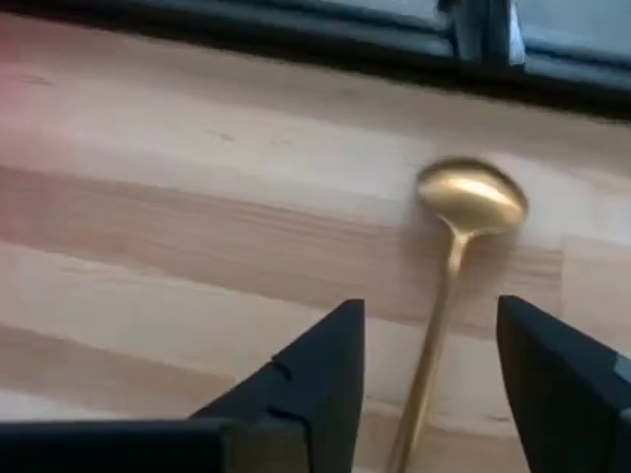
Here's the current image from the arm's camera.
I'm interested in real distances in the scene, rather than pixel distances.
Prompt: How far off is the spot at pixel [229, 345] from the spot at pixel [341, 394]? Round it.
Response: ~4 inches

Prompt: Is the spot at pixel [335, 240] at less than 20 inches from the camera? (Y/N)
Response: Y

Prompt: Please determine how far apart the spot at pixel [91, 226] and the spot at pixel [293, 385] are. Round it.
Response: ~6 inches

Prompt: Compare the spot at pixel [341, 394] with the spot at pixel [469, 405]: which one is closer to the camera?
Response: The spot at pixel [341, 394]

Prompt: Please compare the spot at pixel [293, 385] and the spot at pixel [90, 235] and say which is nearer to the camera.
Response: The spot at pixel [293, 385]

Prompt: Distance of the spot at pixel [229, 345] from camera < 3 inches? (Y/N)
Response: N

